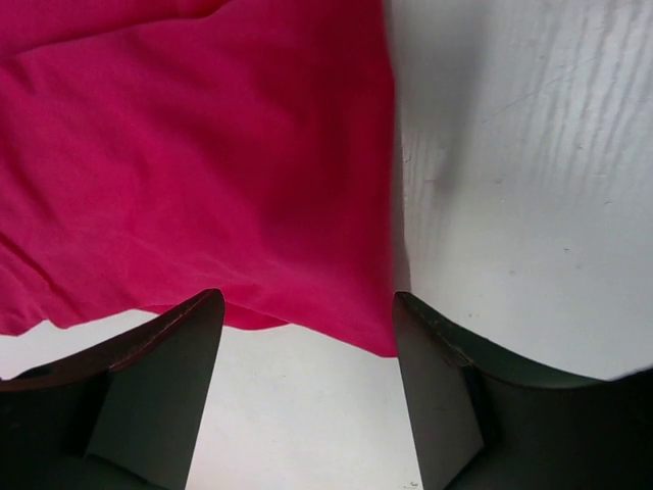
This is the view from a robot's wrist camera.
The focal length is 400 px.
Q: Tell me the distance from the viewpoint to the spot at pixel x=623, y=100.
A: ~0.134 m
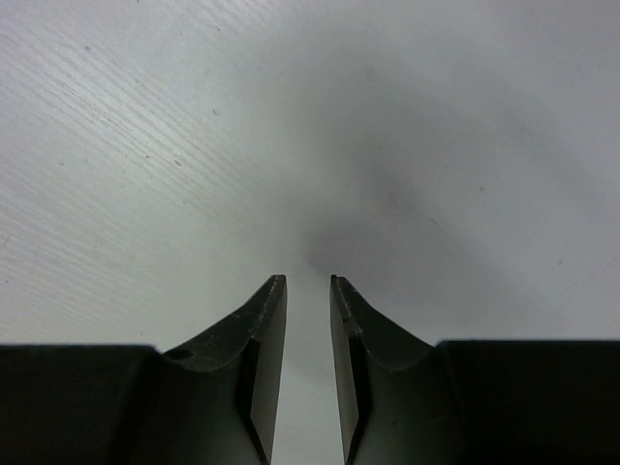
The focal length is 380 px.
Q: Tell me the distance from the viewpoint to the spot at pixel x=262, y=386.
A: ~0.086 m
